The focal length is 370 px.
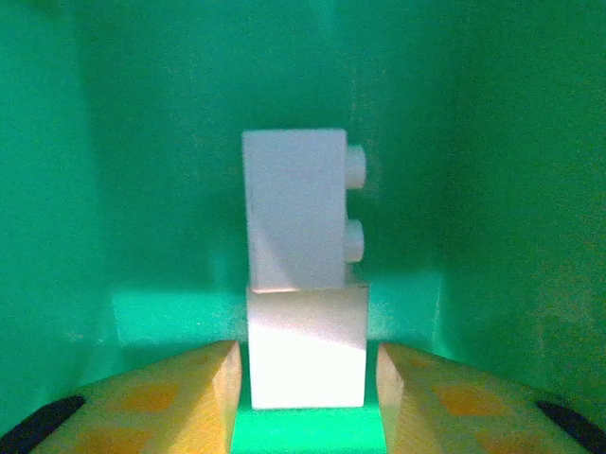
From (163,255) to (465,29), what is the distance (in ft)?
0.33

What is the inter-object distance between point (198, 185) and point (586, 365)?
9.3cm

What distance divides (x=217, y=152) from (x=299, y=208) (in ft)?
0.12

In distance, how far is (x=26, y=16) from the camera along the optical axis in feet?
0.24

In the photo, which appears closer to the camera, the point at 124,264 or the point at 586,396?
the point at 586,396

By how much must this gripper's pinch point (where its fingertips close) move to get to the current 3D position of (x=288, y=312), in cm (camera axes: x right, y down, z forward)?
(-0.5, -1.2, 0.3)

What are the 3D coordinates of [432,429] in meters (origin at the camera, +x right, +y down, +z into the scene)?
(0.020, 0.031, 0.055)

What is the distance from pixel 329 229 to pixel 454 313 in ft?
0.17

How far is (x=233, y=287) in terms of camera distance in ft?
0.36

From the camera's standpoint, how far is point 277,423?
0.12m

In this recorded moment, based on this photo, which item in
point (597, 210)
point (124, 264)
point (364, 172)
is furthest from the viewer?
point (124, 264)

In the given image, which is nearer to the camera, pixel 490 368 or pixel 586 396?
pixel 586 396

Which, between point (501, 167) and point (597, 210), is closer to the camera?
point (597, 210)

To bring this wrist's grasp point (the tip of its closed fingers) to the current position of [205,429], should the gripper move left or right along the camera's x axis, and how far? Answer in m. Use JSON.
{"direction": "left", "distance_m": 0.018}

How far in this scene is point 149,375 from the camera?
0.233 ft

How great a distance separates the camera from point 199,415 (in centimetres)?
6.1

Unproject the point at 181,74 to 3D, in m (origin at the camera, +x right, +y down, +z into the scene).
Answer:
(-0.031, -0.038, 0.092)

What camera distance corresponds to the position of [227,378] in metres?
0.08

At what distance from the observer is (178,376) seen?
71 mm

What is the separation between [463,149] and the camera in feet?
0.32

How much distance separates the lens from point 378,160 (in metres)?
0.10

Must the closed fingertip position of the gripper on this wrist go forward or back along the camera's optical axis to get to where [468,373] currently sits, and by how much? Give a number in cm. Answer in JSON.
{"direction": "back", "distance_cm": 2.2}

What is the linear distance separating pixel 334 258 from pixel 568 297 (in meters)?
0.04

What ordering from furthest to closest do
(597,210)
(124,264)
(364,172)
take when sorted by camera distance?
(124,264), (364,172), (597,210)

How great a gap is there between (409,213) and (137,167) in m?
0.08

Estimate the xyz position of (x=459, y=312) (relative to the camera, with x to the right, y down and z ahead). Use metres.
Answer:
(0.043, 0.024, 0.102)

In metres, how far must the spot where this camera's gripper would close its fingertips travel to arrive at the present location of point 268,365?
0.01
